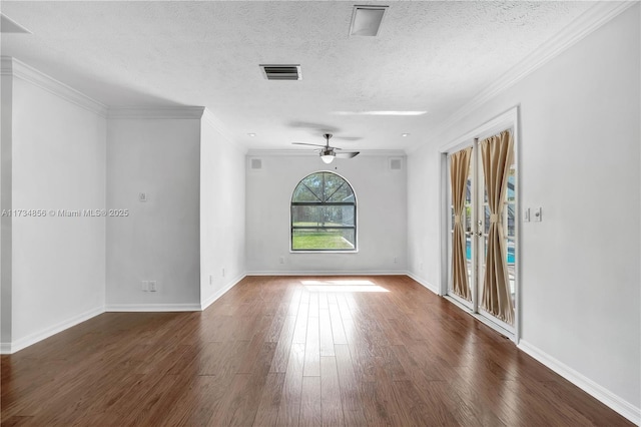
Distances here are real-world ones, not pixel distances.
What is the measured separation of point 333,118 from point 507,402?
3946 millimetres

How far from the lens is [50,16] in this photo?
2549mm

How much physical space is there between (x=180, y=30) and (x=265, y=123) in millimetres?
2772

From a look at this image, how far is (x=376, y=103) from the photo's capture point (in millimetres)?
4492

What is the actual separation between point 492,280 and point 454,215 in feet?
5.08

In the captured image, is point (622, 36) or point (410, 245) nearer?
point (622, 36)

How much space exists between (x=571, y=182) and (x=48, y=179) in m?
4.86

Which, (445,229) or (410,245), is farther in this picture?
(410,245)

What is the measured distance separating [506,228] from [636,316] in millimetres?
1712

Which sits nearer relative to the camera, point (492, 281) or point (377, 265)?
point (492, 281)

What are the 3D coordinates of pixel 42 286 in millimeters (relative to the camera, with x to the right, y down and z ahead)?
(-2814, 735, 3691)

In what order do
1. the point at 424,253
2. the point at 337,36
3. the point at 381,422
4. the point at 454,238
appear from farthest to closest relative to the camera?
the point at 424,253
the point at 454,238
the point at 337,36
the point at 381,422

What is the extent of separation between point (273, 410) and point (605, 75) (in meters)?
3.09

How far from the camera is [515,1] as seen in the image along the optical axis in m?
2.35

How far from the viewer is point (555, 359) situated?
2.91 meters

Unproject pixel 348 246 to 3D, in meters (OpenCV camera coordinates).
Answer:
(0.60, 0.71, 7.99)

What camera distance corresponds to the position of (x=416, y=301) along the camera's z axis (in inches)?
211

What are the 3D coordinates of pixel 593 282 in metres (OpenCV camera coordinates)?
(1.90, 0.48, 2.53)

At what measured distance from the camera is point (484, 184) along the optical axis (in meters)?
4.43

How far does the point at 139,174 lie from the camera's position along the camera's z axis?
15.7 ft

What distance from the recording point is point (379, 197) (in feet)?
25.7

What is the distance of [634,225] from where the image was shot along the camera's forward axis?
7.29 feet

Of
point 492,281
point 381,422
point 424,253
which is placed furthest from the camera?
point 424,253
